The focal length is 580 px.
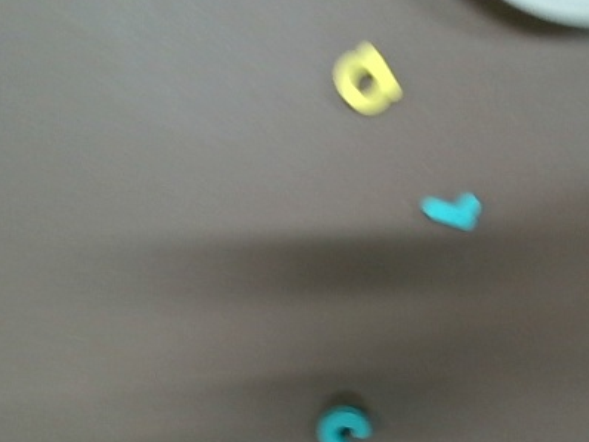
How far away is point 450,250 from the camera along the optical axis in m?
0.289

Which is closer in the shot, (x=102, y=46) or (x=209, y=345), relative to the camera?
(x=102, y=46)

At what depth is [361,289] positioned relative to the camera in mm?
291

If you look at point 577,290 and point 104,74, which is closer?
point 104,74

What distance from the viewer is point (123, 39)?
27.1 centimetres

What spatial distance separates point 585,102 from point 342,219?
137 millimetres

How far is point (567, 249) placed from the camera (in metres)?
0.291

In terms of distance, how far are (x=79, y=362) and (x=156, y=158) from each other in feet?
0.355

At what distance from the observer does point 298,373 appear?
29.6 centimetres

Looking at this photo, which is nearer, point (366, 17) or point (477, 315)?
point (366, 17)

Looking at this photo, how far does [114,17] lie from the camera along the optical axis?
270 millimetres

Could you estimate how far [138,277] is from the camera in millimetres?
286

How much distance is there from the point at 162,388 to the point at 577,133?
9.81 inches

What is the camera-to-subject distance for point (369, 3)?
272 mm

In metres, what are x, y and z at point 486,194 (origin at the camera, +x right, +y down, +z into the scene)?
(0.098, -0.014, 0.286)

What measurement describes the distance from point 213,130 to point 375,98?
7.7cm

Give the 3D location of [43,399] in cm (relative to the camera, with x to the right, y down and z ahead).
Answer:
(-12.4, 8.9, 29.4)

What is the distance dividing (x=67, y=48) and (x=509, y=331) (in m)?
0.255

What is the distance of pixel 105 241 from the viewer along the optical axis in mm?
284

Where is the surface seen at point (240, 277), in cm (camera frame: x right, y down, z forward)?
(-2.6, 2.8, 28.8)

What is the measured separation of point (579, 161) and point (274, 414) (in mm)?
207
